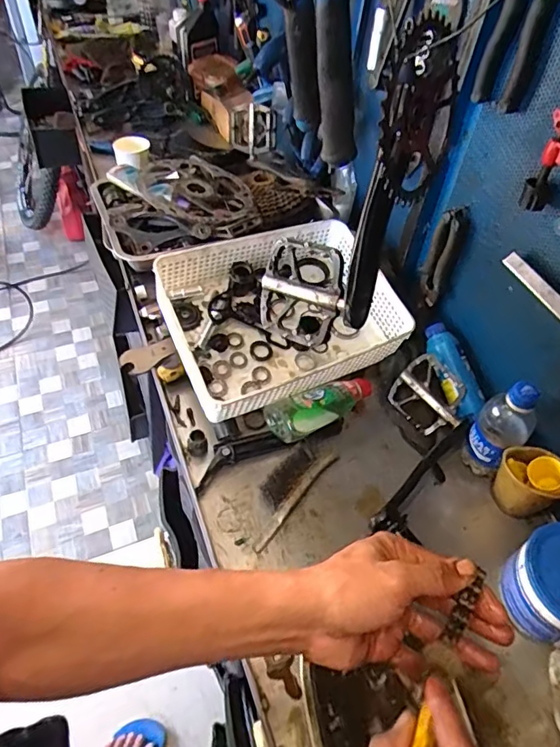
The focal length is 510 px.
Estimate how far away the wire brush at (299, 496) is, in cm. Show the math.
Edges: (333, 452), (253, 551)
Physical span across the view ≈ 16.2 cm
Apparent span = √((333 − 253)² + (551 − 452)²) = 127 px
Depth = focal length × physical span / apparent span = 510 × 16.2 / 127 = 65.1 cm
